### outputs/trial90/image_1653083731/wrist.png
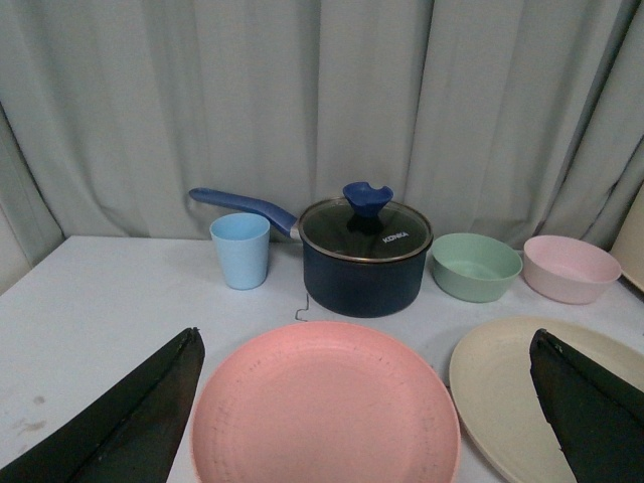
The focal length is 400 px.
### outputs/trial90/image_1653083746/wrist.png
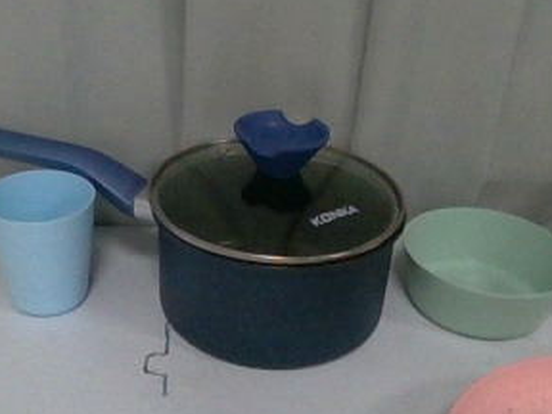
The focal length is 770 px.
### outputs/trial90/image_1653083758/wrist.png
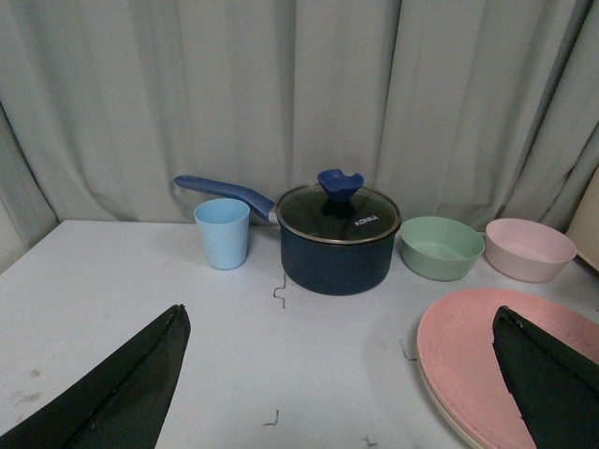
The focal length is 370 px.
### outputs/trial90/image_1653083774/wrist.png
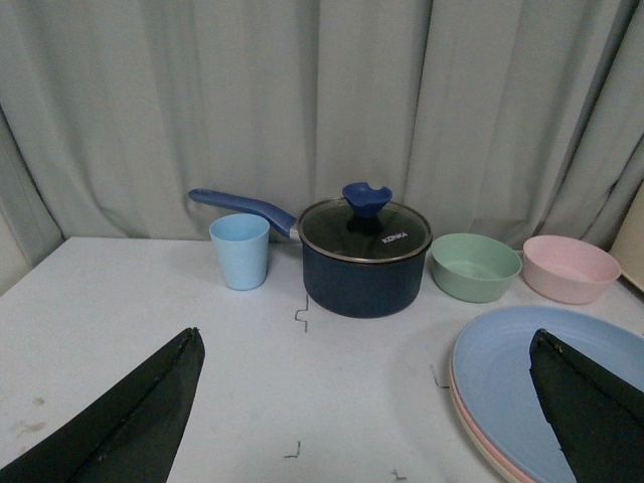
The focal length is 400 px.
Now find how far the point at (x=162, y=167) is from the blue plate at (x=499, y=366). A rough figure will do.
19 inches
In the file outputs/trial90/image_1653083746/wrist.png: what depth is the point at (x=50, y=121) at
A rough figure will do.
22 inches
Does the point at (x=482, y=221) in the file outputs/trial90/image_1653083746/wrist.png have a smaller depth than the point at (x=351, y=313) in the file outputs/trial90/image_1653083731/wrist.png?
No
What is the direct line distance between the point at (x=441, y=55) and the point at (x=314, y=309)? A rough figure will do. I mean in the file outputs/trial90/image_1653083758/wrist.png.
14 inches
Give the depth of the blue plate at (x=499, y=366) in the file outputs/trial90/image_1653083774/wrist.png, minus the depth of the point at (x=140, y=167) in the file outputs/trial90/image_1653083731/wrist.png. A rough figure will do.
-5 inches
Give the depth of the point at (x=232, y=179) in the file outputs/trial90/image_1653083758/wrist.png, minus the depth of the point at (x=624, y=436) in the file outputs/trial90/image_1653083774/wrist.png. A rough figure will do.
20 inches
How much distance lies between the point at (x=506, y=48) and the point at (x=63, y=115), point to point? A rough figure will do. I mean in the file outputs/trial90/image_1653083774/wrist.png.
22 inches
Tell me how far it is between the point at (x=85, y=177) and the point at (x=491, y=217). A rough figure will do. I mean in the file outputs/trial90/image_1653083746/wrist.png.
12 inches
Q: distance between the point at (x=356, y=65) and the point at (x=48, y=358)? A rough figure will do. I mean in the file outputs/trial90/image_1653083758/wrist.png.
20 inches
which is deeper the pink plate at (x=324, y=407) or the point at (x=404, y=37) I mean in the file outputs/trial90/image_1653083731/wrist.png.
The point at (x=404, y=37)
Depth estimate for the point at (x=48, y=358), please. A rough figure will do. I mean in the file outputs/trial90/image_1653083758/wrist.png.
16 inches
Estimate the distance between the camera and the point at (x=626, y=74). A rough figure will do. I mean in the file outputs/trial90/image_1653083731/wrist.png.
19 inches
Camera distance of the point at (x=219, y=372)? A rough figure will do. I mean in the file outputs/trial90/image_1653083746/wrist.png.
19 inches
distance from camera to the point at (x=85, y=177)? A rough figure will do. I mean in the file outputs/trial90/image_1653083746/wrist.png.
21 inches
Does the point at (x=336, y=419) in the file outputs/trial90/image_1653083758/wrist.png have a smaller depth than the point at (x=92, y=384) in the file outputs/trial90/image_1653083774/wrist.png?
Yes
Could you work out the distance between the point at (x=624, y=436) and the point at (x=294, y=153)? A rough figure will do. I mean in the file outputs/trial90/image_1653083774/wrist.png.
20 inches
